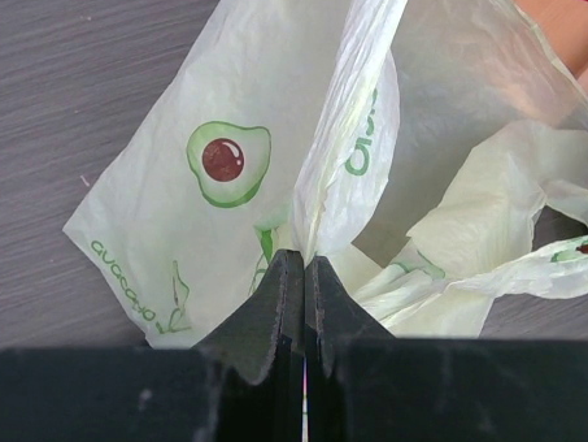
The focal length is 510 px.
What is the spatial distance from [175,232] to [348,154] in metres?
0.183

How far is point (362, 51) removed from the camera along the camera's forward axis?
0.130m

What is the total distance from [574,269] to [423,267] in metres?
0.086

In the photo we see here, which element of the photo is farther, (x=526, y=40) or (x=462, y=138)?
(x=462, y=138)

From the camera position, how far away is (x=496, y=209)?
10.19 inches

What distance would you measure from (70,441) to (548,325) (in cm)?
42.1

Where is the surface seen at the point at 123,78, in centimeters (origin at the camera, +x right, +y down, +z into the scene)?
(-13.9, -11.7, 41.8)

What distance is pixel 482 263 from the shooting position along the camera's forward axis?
0.776 ft

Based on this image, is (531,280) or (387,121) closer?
(387,121)

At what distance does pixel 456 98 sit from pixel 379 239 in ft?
0.398

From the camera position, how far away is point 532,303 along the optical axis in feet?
1.290

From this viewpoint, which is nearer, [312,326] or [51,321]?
[312,326]

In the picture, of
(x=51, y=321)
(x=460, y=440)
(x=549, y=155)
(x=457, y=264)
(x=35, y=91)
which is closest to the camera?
(x=460, y=440)

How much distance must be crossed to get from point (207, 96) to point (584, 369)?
24.5cm

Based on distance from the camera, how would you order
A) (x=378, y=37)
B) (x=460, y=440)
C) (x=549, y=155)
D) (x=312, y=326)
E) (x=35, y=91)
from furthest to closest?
(x=35, y=91) → (x=549, y=155) → (x=378, y=37) → (x=312, y=326) → (x=460, y=440)

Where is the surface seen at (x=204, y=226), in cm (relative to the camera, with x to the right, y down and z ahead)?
(-4.9, 0.3, 28.0)

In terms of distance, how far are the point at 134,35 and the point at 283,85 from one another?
0.808 feet

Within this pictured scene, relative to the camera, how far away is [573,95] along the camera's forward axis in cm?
37.0

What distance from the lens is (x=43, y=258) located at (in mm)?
384

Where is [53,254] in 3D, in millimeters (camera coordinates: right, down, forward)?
(-178, 24, 385)

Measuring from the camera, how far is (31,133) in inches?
15.91

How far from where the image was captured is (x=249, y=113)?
9.82 inches

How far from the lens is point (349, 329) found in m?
0.090
